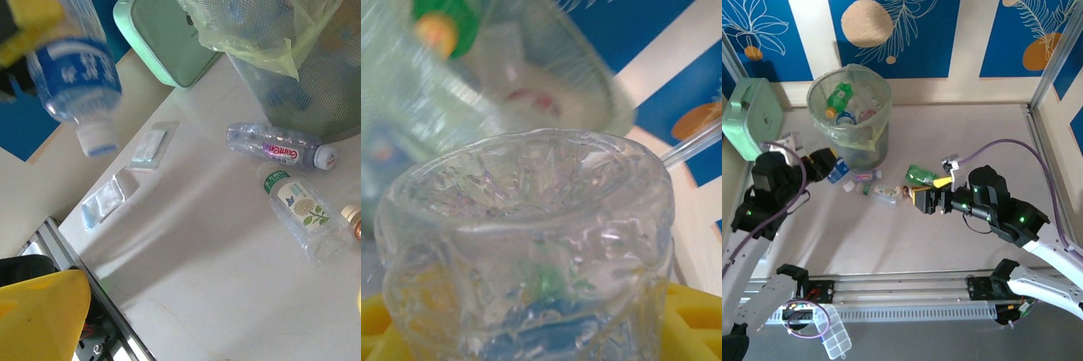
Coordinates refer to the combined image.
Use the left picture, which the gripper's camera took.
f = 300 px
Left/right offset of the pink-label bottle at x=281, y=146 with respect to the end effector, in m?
About 0.084 m right.

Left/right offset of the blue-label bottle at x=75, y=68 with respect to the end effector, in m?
About 0.114 m left.

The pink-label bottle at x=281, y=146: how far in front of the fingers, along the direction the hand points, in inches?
Approximately 13.1 in.

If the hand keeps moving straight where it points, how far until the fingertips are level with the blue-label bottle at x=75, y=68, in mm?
170 mm.

